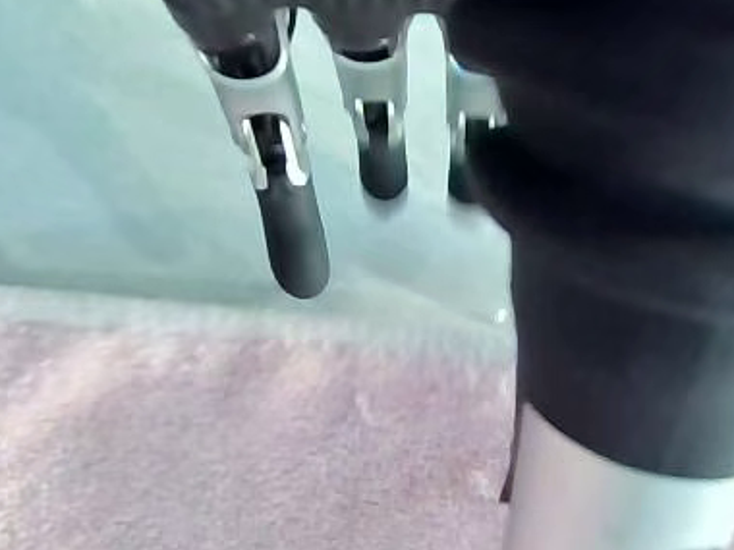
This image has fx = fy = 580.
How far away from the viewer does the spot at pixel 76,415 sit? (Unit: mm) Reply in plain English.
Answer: In this image, the depth of the spot at pixel 76,415 is roughly 157 mm.
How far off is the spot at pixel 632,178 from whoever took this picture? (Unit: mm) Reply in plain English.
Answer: The distance from the camera to the spot at pixel 632,178 is 58 mm.
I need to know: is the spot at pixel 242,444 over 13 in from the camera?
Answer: No
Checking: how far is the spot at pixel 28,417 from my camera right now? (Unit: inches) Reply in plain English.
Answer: The camera sees the spot at pixel 28,417 at a depth of 6 in.
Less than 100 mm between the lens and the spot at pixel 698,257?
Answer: Yes
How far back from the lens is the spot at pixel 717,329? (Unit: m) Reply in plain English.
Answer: The distance between the lens and the spot at pixel 717,329 is 0.06 m.
